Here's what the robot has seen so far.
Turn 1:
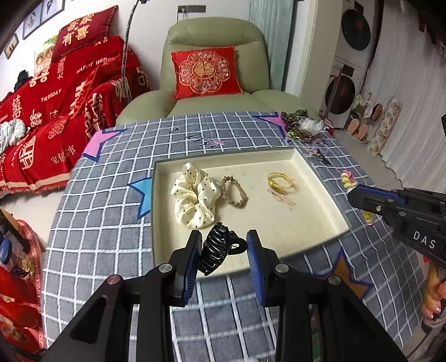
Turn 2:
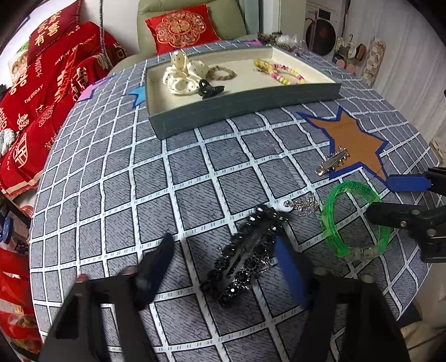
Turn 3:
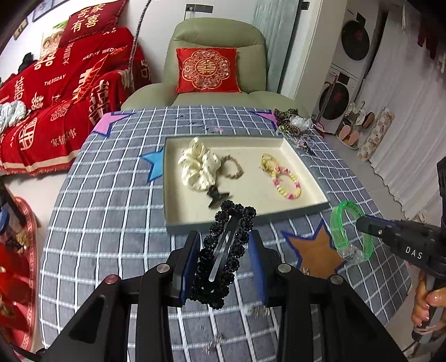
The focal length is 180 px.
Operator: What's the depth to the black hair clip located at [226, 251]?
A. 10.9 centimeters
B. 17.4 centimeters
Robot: A.
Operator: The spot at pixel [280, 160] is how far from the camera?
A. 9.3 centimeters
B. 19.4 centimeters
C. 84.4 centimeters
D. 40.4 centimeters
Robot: D.
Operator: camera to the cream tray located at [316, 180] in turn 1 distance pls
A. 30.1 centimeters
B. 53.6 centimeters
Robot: A.
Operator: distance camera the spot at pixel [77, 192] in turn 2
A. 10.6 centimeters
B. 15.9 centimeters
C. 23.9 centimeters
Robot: B.
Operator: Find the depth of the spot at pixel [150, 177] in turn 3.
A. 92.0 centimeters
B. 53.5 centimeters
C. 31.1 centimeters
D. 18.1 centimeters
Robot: C.
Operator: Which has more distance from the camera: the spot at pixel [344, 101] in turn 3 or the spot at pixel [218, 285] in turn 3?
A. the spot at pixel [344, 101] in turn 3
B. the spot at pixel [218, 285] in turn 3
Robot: A.
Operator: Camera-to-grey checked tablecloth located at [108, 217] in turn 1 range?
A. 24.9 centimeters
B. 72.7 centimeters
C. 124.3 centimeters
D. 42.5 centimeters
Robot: A.
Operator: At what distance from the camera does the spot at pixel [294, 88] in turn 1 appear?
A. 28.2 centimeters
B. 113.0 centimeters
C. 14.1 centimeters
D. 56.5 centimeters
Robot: B.
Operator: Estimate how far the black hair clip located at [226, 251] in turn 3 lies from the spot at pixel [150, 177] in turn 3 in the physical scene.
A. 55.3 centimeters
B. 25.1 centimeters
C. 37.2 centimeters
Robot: B.
